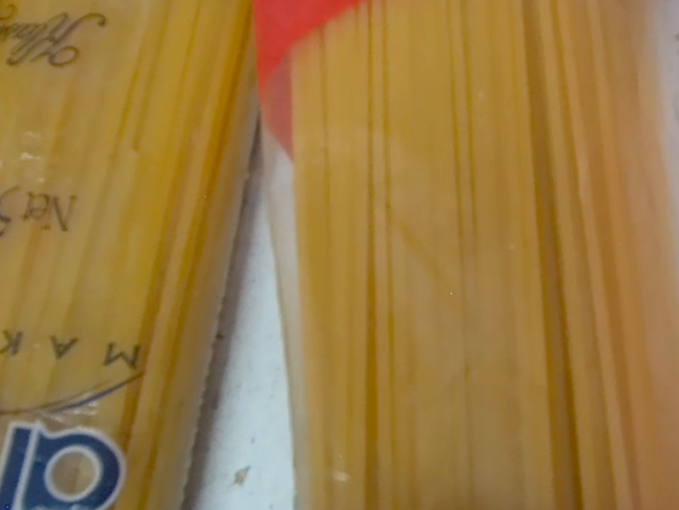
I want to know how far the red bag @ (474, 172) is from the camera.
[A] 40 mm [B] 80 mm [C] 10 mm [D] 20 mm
B

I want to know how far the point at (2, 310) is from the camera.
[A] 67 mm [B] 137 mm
B

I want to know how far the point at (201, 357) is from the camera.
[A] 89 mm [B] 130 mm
B

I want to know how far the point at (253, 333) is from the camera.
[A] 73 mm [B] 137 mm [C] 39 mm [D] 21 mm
B

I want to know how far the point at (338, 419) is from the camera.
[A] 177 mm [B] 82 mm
B

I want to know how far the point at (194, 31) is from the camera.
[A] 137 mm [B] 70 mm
A

